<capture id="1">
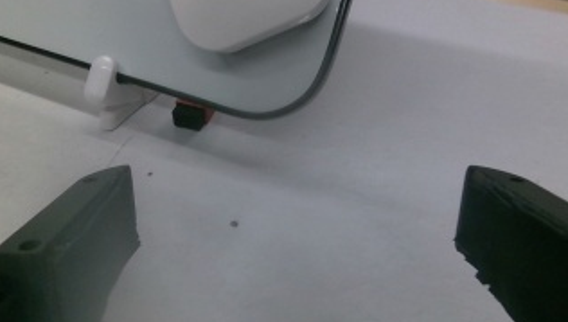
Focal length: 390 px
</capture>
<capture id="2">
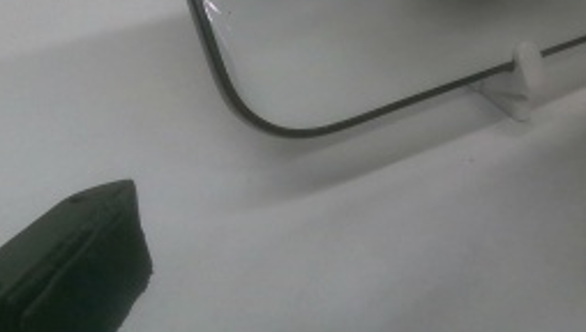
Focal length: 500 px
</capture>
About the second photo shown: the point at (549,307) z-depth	164 mm.
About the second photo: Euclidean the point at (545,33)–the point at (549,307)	127 mm.
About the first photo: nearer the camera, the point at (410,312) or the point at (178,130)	The point at (410,312).
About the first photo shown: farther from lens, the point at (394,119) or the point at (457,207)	The point at (394,119).
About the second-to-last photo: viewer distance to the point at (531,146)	210 mm.
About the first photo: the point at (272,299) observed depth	138 mm.
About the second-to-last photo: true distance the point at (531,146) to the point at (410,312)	126 mm.
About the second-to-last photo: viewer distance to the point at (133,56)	175 mm.
